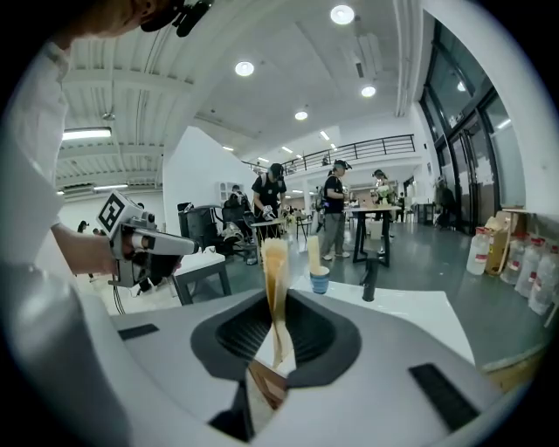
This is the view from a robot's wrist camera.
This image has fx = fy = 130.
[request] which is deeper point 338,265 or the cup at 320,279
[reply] point 338,265
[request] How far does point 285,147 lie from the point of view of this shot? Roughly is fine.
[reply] 7.9 meters
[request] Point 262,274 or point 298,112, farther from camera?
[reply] point 298,112
